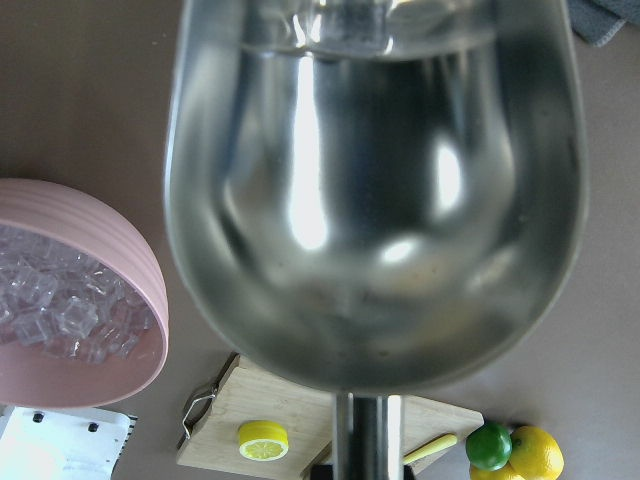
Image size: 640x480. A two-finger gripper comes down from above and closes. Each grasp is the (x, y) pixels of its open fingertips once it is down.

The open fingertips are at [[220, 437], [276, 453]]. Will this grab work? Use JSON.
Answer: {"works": false, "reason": "slips"}

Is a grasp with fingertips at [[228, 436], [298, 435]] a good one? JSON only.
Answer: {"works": true}

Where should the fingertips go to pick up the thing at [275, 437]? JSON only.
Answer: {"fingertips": [[230, 435], [295, 436]]}

